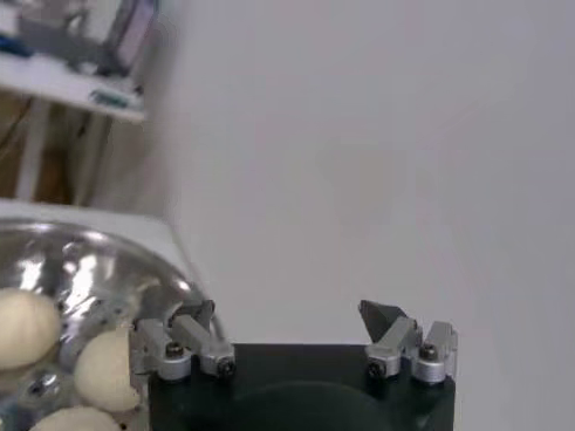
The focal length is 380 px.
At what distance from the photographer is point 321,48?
566 mm

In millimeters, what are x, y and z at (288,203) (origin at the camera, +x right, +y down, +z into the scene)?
(1, -18, 579)

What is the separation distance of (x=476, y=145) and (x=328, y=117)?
21.9cm

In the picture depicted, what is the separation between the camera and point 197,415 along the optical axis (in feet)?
0.395

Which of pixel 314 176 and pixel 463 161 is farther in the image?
pixel 314 176

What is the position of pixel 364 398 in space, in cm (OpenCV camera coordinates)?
(2.6, 6.2, 12.9)

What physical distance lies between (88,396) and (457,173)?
39.0 centimetres

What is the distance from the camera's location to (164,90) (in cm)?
109.9

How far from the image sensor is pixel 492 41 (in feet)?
1.210

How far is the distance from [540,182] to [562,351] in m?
0.131

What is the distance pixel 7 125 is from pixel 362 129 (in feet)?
6.784

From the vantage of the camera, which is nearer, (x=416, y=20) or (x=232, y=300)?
(x=416, y=20)

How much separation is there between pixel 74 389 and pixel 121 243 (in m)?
0.152

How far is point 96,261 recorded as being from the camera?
16.69 inches

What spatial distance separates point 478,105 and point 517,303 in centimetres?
18.2

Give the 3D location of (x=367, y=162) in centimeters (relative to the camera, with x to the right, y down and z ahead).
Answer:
(9.5, -6.4, 46.5)

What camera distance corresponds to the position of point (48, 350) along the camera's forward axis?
1.104 feet

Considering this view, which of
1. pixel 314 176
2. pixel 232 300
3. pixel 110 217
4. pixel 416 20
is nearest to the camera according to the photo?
pixel 416 20

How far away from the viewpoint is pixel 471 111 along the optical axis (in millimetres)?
374

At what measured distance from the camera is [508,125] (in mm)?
346

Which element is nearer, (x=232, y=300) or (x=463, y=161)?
(x=463, y=161)

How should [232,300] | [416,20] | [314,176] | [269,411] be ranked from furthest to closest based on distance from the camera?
[232,300]
[314,176]
[416,20]
[269,411]

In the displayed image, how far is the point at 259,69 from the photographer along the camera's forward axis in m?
0.700
